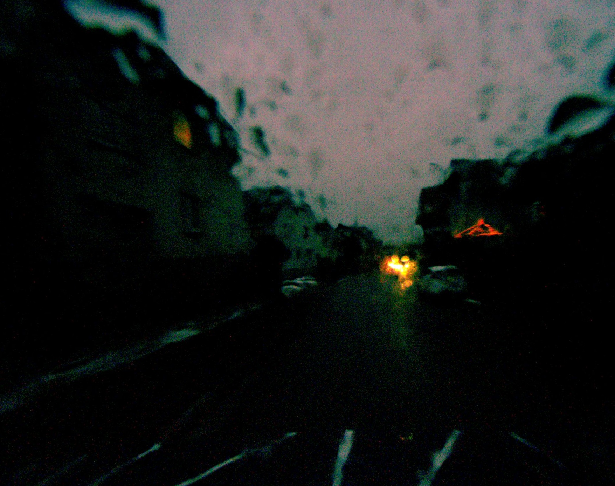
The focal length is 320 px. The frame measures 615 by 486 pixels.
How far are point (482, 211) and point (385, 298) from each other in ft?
56.6

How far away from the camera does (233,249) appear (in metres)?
16.7

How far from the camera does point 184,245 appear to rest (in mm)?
11757

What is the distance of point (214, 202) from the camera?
583 inches

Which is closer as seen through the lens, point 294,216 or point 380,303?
point 380,303

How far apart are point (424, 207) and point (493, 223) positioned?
19.3 m

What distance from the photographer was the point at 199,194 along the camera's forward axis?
1334 centimetres

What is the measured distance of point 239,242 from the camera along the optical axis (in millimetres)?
17660

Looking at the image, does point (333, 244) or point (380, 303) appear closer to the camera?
point (380, 303)

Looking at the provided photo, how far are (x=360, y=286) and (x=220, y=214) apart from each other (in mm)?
15247

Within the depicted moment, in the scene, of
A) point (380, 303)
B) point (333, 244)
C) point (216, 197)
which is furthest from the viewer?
point (333, 244)

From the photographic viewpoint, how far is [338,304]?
14.0 metres

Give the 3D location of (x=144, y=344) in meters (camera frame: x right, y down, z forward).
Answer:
(-3.33, 2.11, 6.91)

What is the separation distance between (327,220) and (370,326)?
2180 inches

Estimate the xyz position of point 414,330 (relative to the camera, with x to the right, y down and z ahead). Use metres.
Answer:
(2.80, 2.29, 7.93)

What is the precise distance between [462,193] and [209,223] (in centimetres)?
2770

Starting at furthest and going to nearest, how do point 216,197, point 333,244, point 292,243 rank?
point 333,244, point 292,243, point 216,197

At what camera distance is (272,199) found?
36.7 metres

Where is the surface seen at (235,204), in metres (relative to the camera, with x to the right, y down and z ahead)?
(-3.72, -2.00, 17.61)

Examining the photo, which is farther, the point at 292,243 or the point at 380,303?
the point at 292,243

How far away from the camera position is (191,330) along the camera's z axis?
27.5ft

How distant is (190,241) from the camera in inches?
482

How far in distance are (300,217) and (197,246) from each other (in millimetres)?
25644
